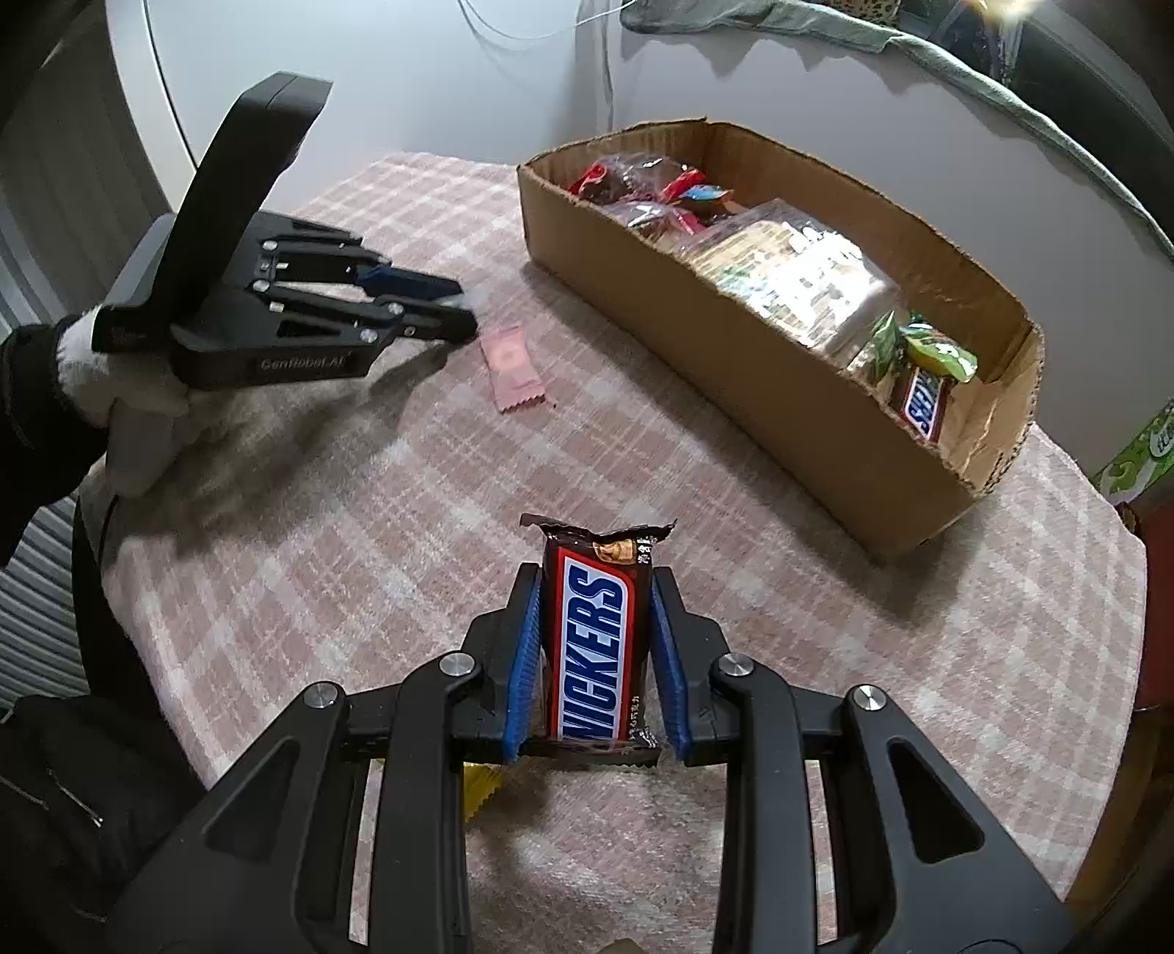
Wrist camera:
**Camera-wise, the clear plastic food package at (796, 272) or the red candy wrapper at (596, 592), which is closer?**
the red candy wrapper

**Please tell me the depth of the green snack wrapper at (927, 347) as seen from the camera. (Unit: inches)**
6.2 in

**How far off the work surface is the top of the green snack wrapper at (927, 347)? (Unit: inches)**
1.9 in

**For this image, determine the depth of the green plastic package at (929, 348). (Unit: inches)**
6.2 in

